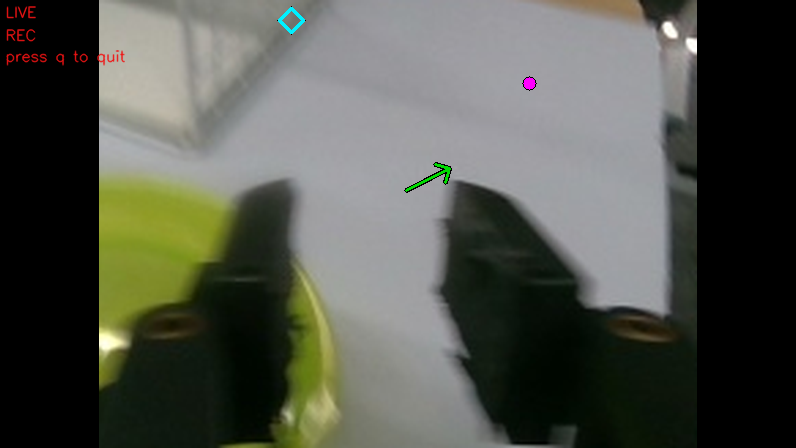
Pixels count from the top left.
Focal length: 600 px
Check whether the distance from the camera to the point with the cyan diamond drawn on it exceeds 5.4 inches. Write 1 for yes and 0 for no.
1
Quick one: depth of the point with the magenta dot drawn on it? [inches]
The point with the magenta dot drawn on it sits about 12.8 inches away.
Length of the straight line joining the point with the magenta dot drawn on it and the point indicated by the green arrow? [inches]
Around 3.5 inches, point to point.
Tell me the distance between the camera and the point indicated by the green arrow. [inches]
Roughly 10.7 inches from the viewpoint.
